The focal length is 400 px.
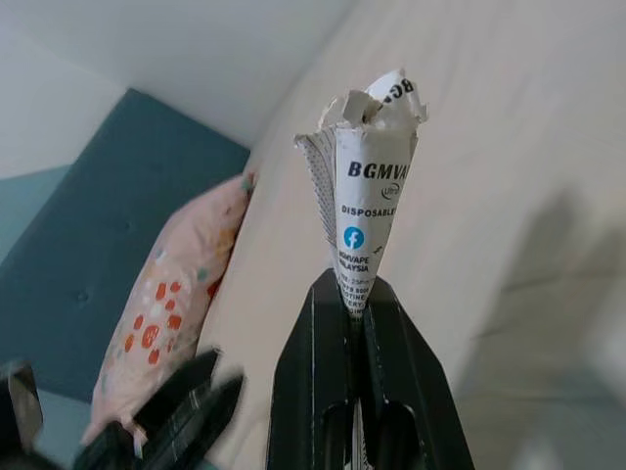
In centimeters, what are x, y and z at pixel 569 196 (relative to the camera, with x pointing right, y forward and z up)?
(11.5, 17.7, 1.6)

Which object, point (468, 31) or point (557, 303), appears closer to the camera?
point (557, 303)

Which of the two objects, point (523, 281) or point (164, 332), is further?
point (164, 332)

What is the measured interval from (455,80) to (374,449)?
12.95 inches

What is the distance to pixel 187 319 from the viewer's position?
2.870 feet

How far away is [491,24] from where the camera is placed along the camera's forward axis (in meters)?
0.31

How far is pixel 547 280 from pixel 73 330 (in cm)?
112.5

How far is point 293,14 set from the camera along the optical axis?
91.7 cm

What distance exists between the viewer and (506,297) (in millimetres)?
187

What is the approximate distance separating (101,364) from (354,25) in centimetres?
101.6

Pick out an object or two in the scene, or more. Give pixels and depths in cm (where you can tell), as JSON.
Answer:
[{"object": "blue headboard", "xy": [88, 255]}, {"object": "patterned pillow", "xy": [167, 324], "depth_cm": 87.0}]

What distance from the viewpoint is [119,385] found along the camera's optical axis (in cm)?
87.0

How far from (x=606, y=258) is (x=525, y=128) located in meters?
0.10

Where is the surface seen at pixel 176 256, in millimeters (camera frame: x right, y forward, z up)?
(-338, 963, -62)

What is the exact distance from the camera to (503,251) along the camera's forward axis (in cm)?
20.0

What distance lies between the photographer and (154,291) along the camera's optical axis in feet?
3.09

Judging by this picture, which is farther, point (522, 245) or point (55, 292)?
point (55, 292)

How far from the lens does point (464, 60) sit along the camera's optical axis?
332 mm
